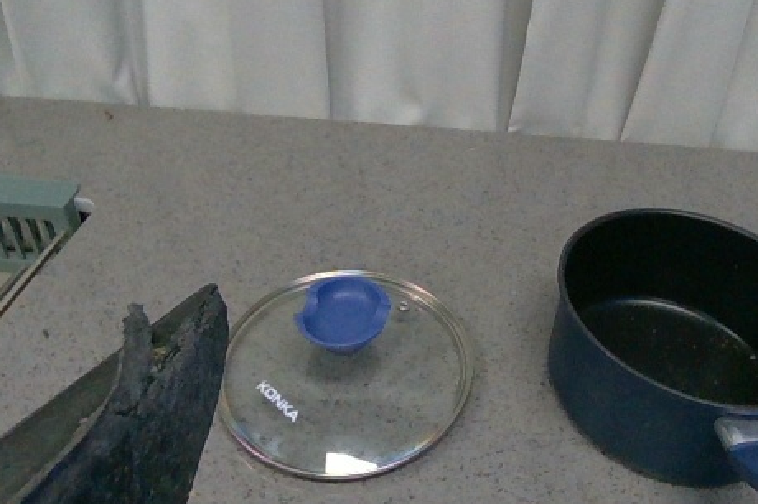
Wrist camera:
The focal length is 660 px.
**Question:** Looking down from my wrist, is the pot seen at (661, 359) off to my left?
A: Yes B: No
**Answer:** B

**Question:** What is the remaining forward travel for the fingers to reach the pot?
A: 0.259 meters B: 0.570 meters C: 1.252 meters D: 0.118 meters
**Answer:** A

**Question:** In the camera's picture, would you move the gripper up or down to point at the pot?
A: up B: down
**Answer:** B

